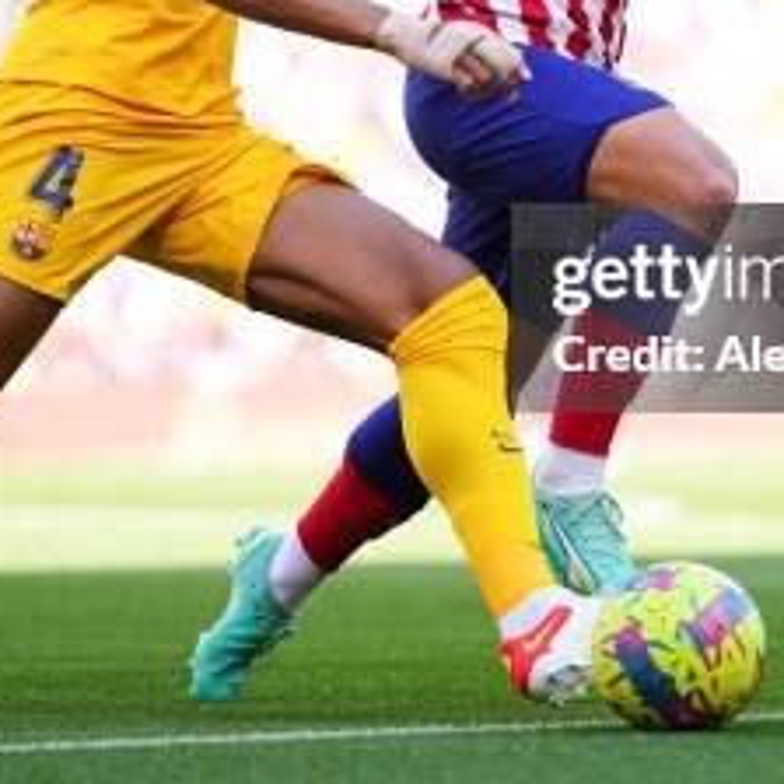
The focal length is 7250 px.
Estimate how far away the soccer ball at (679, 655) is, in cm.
1114.8
